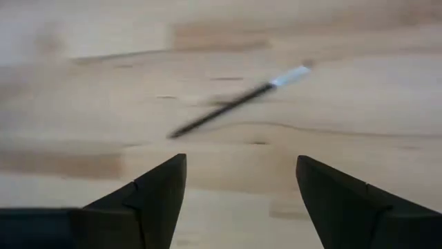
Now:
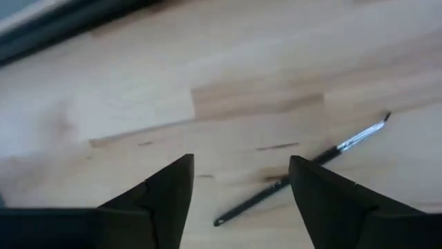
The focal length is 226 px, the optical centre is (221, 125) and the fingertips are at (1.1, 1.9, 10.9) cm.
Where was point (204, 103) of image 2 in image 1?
[178, 37]
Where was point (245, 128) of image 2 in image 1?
[206, 61]
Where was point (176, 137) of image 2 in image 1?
[151, 63]
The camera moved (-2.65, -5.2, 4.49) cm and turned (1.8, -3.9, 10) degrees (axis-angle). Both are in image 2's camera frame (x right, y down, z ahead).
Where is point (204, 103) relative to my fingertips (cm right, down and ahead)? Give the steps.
In image 1: (178, 37)
Lens distortion: small
With the camera's turn undone = (178, 37) rotated by (-1.8, 3.9, -10) degrees = (180, 53)
Shift in y = 53 − 103 = -50 px
Pixels from centre = 53 − 125 = -72 px
Depth = (focal length × move down − pixels from centre × move ahead) / shift = (226 × (-5.2) − (-72) × 4.49) / (-50) = (-1175.2 − (-323.28)) / (-50) = -851.92 / (-50) = 17.0 cm
Right of the camera = (x − centre x) × depth / focal length = (204 − 221) × 17.0 / 226 = -1.3 cm
Down from the camera = (y − centre y) × depth / focal length = (103 − 125) × 17.0 / 226 = -1.7 cm
Offset = (right, down, depth) − fingertips = (-1.3, -1.7, 17.0) − (1.1, 1.9, 10.9) = (-2.4, -3.6, 6.1) cm
Between the fingers? no
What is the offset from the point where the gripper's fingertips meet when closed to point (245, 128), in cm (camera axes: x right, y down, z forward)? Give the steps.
In image 1: (206, 61)
Lens distortion: small
With the camera's turn undone = (206, 61) rotated by (-1.8, 3.9, -10) degrees = (211, 71)
Shift in y = 71 − 128 = -57 px
Pixels from centre = 71 − 125 = -54 px
Depth = (focal length × move down − pixels from centre × move ahead) / shift = (226 × (-5.2) − (-54) × 4.49) / (-57) = (-1175.2 − (-242.46)) / (-57) = -932.74 / (-57) = 16.4 cm
Right of the camera = (x − centre x) × depth / focal length = (245 − 221) × 16.4 / 226 = 1.7 cm
Down from the camera = (y − centre y) × depth / focal length = (128 − 125) × 16.4 / 226 = 0.2 cm
Offset = (right, down, depth) − fingertips = (1.7, 0.2, 16.4) − (1.1, 1.9, 10.9) = (0.6, -1.7, 5.5) cm
Between the fingers? no
